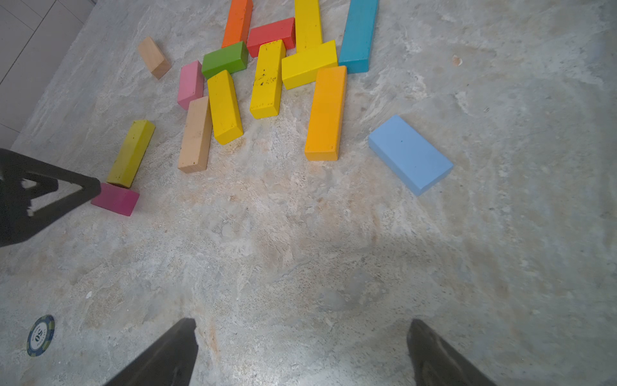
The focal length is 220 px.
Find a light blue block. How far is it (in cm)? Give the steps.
Pixel: (414, 160)
Edges: (380, 126), (437, 182)
Span in the image = √((437 - 380)² + (182 - 126)²) = 80 px
Real span ≈ 6.1 cm
Distance = focal length · real span / span in the image = 220 · 6.1 / 80 = 16.8 cm
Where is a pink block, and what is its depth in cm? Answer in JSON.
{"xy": [191, 77], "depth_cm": 29.8}
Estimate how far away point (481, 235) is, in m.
0.15
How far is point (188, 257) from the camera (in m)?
0.22
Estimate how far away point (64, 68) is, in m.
0.50
